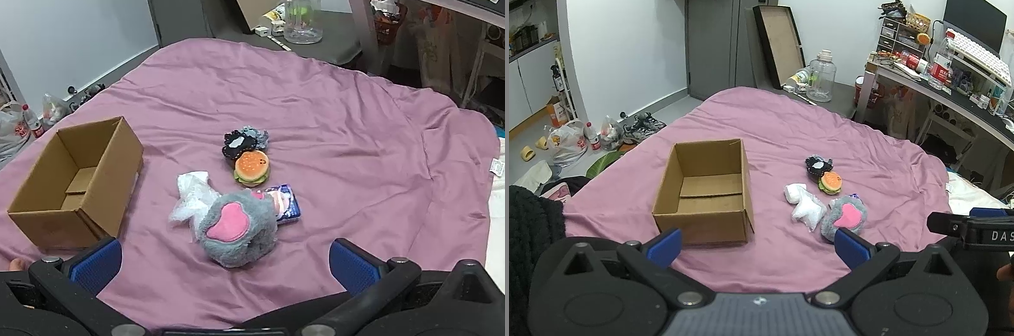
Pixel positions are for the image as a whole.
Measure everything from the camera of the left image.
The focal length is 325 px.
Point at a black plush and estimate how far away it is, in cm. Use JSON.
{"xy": [240, 141], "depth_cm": 50.0}
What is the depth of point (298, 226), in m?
0.415
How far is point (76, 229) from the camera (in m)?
0.388
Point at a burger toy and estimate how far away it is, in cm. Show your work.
Position in the image: (252, 167)
Endpoints: (234, 168), (270, 168)
Apparent span = 270 − 234 = 36 px
Real span ≈ 5.1 cm
Depth = focal length × real span ÷ apparent span = 325 × 5.1 ÷ 36 = 46.0 cm
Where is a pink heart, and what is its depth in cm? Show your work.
Position in the image: (237, 227)
Endpoints: (220, 240), (242, 208)
Apparent span = √((242 − 220)² + (240 − 208)²) = 39 px
Real span ≈ 4.3 cm
Depth = focal length × real span ÷ apparent span = 325 × 4.3 ÷ 39 = 35.8 cm
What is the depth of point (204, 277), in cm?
37.4
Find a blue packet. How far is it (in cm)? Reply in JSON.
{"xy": [286, 205], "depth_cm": 42.0}
